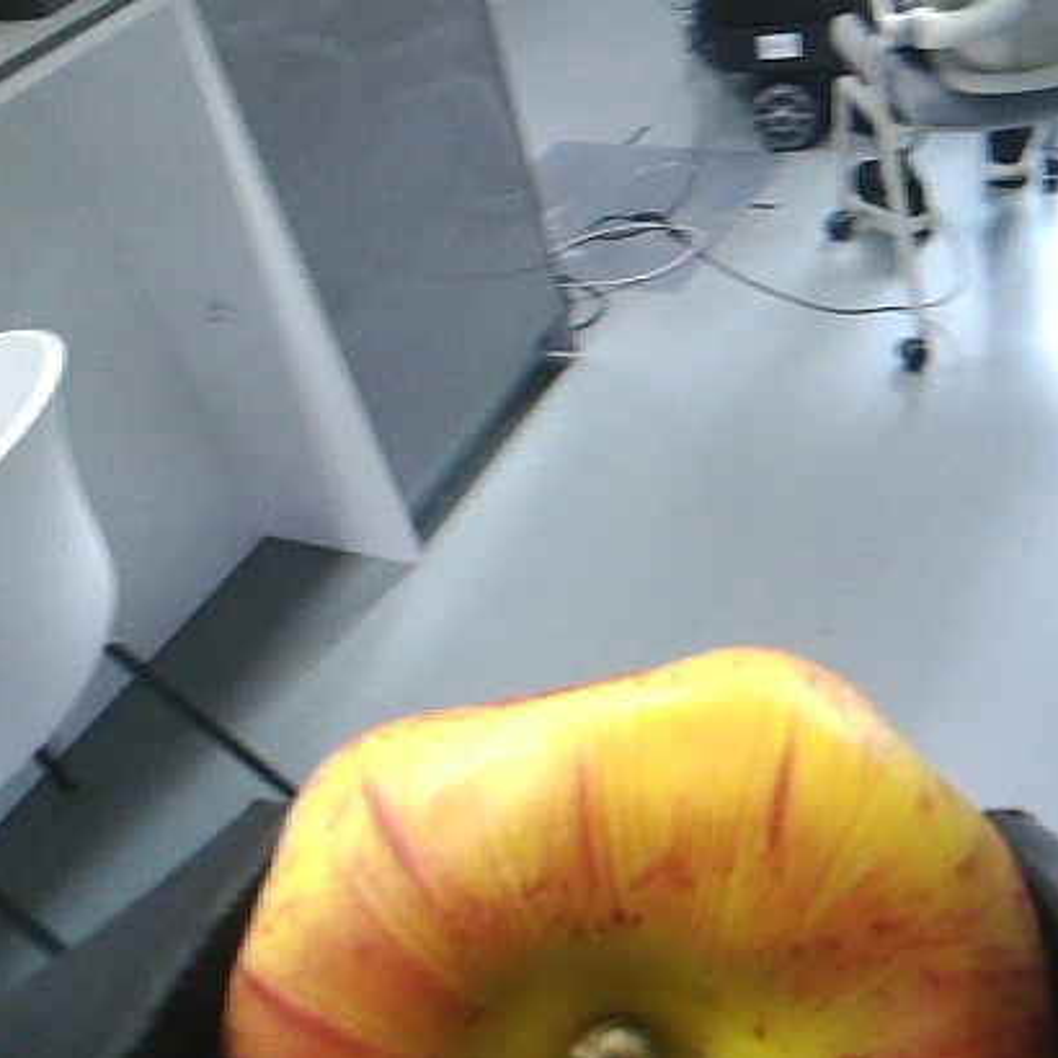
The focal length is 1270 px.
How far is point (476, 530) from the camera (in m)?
2.14
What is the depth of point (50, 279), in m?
1.76
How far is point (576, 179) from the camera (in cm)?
310.5
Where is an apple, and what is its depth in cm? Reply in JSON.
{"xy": [641, 956], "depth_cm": 8.8}
